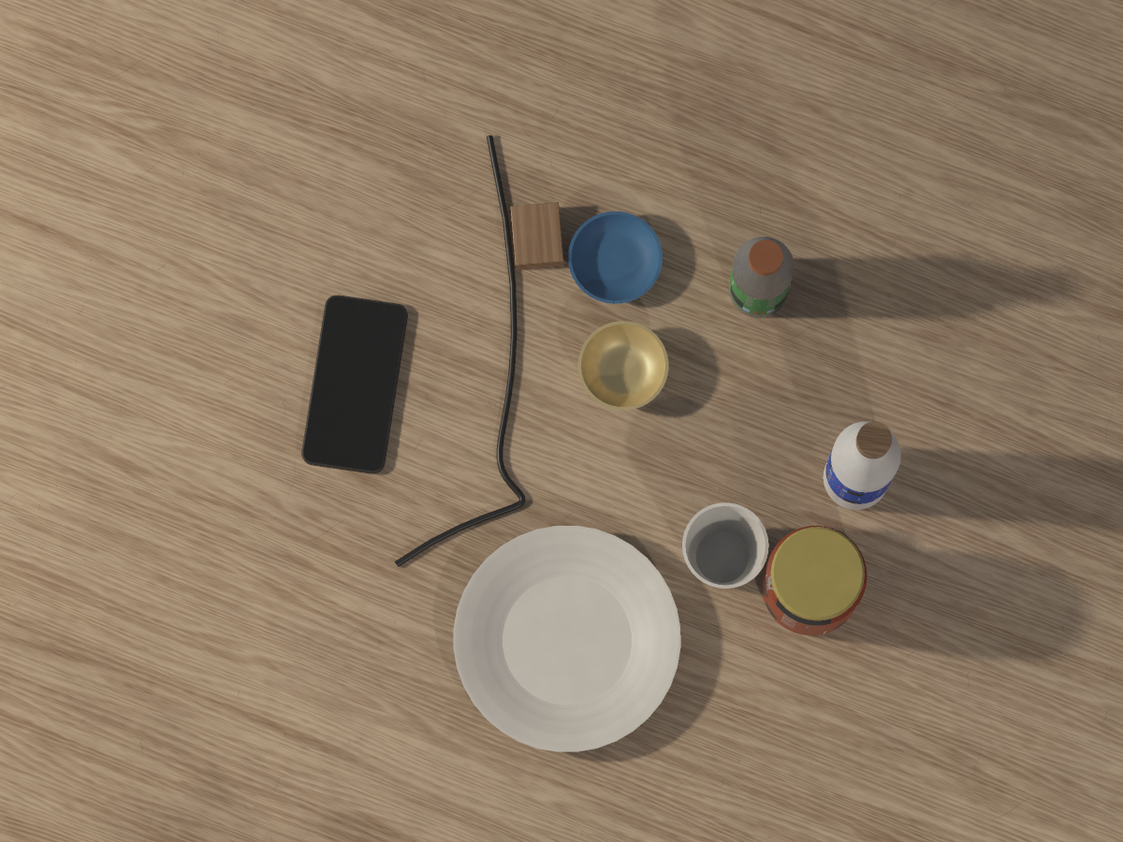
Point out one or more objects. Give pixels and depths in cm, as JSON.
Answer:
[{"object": "block", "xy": [537, 236], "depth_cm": 349.5}]

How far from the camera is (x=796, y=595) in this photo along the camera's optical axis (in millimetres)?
3351

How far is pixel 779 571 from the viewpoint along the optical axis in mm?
3354

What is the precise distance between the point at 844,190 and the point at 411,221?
1.318 feet

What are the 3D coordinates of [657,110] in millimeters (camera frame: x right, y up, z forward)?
(89, 288, 3537)

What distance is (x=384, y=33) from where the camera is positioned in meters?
3.551

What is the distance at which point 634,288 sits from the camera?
137.88 inches

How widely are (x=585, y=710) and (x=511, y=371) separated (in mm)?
318

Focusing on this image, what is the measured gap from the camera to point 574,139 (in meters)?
3.533

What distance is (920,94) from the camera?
139.28 inches

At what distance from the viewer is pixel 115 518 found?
348.1 cm

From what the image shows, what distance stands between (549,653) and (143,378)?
452 mm

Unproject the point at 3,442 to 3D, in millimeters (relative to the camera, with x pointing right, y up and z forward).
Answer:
(-512, -19, 3493)

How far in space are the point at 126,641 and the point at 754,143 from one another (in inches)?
29.04

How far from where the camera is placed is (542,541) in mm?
3455
